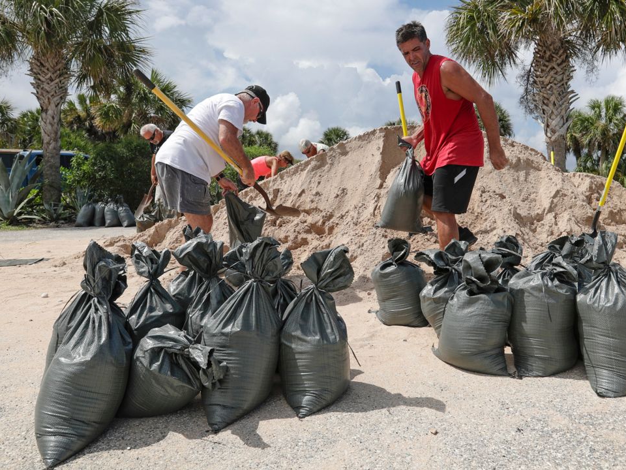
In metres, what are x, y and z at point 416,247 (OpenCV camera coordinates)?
(0.92, 0.11, 4.26)

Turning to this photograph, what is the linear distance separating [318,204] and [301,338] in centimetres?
327

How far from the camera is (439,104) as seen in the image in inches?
119

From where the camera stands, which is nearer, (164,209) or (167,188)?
(167,188)

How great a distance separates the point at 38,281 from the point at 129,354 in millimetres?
3408

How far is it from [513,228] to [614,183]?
208cm

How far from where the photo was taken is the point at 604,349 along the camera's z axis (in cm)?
198

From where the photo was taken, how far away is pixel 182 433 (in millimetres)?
1800

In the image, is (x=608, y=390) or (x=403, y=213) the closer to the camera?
(x=608, y=390)

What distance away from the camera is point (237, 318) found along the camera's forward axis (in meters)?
1.92

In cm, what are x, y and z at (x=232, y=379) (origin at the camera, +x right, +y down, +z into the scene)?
(-30, 55, 186)

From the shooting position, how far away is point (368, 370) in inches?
92.7

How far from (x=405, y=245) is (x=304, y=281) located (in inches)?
53.2

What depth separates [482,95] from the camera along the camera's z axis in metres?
2.87

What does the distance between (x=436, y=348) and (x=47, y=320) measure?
2.61 metres

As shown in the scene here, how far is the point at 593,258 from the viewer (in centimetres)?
206

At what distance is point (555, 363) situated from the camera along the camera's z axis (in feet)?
7.07

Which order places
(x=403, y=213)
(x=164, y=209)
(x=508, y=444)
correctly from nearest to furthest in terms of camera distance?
(x=508, y=444) → (x=403, y=213) → (x=164, y=209)

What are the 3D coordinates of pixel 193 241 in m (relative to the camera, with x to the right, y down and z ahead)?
(-0.53, 0.03, 2.21)

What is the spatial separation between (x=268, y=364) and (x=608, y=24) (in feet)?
32.0

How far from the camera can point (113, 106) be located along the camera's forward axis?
18678 millimetres

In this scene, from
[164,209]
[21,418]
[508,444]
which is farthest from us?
[164,209]

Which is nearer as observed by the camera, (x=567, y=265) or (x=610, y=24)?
(x=567, y=265)
